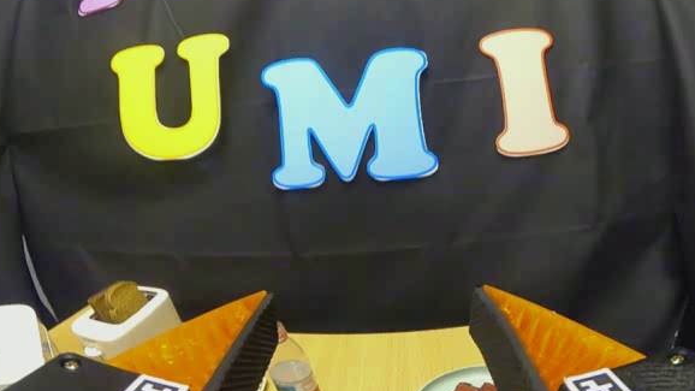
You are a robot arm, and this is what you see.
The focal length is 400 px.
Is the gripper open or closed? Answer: The gripper is open.
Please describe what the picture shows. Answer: The picture shows two orange-tipped gripper fingers in front of a table holding a toaster with bread, a clear bottle and a plate of food, with colourful letters on a black cloth backdrop behind them.
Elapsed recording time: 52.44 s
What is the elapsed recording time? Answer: 52.44 seconds
Give me the depth of point (x=599, y=135). Give it in cm. Answer: 73.1
Tell me how far into the scene the wooden table at pixel (x=367, y=379) sits, measured from the camera. Give it in cm. Answer: 61.3
Estimate depth: the small bottle at pixel (x=295, y=385). Give it in cm. Answer: 47.7
Range to point (x=114, y=148) (cm)? Answer: 86.1
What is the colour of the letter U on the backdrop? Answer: The letter U is yellow.
